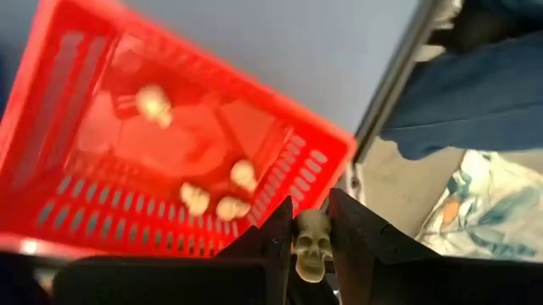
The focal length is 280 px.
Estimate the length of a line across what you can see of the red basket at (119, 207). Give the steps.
Real size ≈ 16.0 cm
Edges: (6, 107), (340, 172)
Size in the image = √((340 - 6)² + (172 - 107)²) = 340 px
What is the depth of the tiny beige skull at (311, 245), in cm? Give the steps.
Real size ≈ 2.3 cm
Edges: (309, 210), (315, 282)
Size in the image = √((315 - 309)² + (282 - 210)²) = 72 px
Distance from the camera = focal length · real size / size in the image = 280 · 2.3 / 72 = 8.9 cm
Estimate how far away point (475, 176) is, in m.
1.248
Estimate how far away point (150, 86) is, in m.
0.159
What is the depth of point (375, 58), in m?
0.215
